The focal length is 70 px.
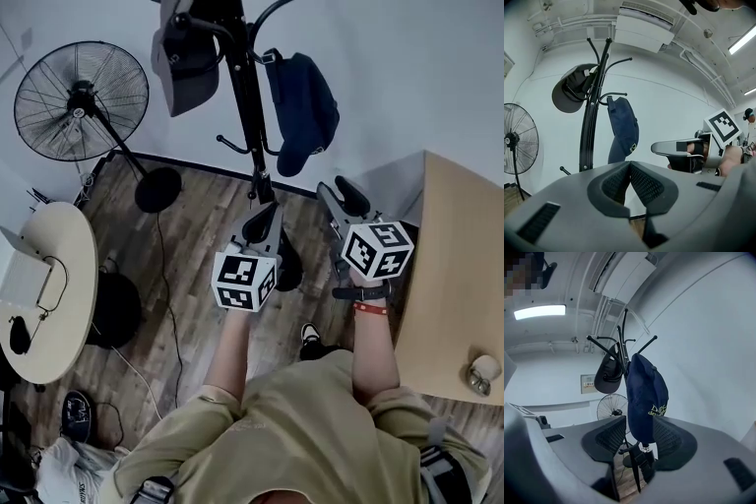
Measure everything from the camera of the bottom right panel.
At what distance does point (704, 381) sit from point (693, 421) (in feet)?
1.286

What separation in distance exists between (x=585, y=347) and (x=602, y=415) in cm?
220.1

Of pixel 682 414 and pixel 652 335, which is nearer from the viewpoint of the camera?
pixel 682 414

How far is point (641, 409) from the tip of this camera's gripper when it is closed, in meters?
0.057

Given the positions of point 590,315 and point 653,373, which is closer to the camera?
point 653,373

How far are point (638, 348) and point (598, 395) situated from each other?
177.0 centimetres

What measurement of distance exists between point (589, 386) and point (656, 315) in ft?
7.817

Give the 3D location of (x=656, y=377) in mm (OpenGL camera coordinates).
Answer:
(59, 2, -157)

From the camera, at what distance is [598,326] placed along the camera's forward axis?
5.659ft

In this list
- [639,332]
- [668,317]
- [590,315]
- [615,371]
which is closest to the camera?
[615,371]

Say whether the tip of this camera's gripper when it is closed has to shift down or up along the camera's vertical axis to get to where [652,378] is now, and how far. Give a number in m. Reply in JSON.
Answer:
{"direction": "up", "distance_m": 0.053}

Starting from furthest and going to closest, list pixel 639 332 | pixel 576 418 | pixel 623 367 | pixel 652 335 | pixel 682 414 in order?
1. pixel 576 418
2. pixel 639 332
3. pixel 652 335
4. pixel 682 414
5. pixel 623 367

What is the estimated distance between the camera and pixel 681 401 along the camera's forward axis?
2.044 feet

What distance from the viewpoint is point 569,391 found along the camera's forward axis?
1.870m

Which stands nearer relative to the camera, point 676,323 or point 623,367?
point 623,367

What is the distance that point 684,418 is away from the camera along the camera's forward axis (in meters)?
0.578

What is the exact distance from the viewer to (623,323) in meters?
0.401

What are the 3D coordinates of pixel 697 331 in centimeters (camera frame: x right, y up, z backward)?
(60.1, 42.7, -45.0)

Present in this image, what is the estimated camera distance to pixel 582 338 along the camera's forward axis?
6.460 ft

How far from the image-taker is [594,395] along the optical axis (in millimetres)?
2115

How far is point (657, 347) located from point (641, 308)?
963mm

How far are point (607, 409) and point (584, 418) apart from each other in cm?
107.4

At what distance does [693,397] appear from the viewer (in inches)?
20.50

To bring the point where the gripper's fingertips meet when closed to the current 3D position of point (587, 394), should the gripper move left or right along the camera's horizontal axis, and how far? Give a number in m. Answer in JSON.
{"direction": "left", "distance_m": 1.254}

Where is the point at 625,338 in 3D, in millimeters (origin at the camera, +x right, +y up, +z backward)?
(-121, 935, -1642)

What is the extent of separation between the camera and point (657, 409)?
147 millimetres

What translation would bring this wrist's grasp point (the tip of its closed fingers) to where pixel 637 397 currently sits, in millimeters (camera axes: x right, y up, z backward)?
(15, 7, -61)
